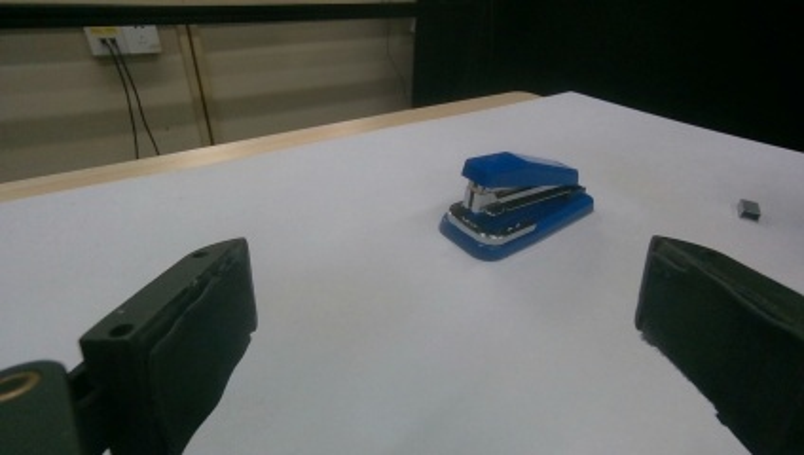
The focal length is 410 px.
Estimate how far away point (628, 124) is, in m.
0.55
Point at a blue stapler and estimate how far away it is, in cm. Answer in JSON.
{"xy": [526, 198], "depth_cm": 30.5}
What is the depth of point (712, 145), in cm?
49.1
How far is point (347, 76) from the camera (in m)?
1.67
